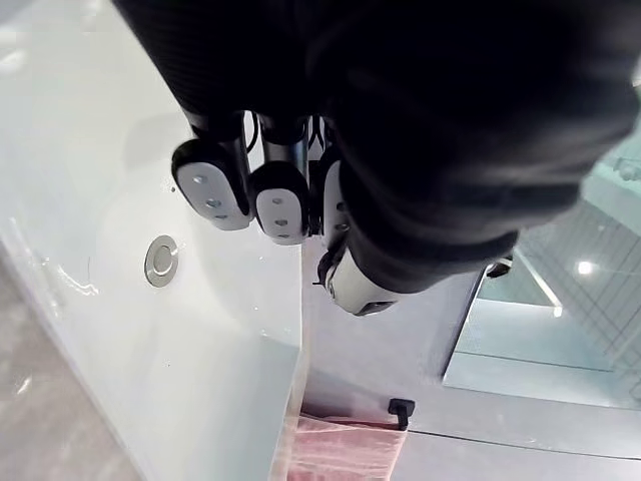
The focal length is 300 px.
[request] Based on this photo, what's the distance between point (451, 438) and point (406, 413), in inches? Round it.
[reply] approx. 7 in
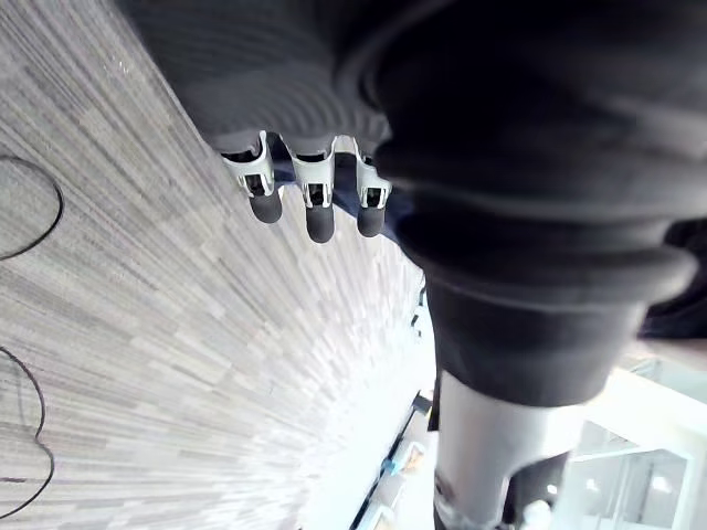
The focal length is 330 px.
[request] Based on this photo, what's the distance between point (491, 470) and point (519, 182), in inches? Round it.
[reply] approx. 4 in
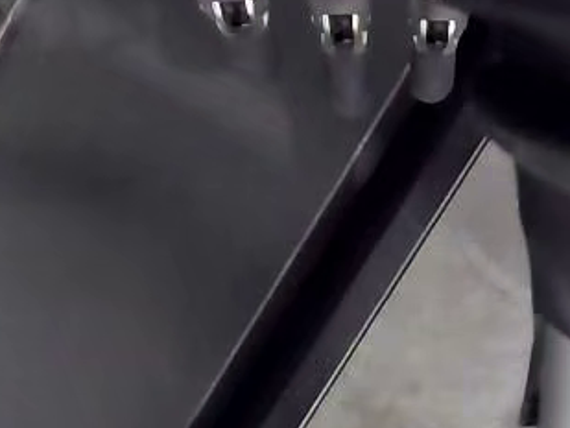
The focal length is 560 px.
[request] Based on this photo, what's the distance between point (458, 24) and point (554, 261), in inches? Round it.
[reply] approx. 4 in
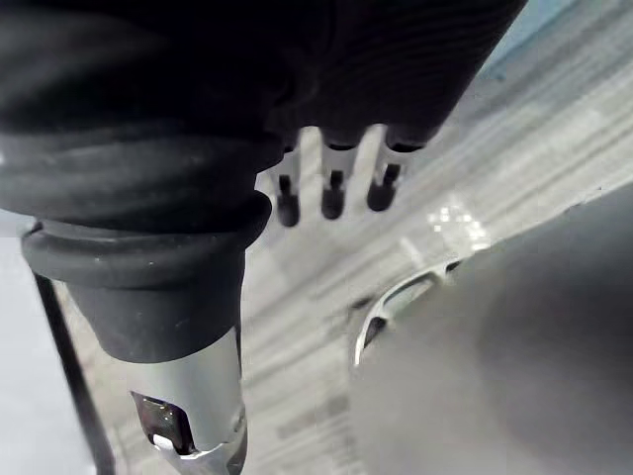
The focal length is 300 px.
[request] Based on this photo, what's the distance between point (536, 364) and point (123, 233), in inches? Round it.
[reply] approx. 7 in
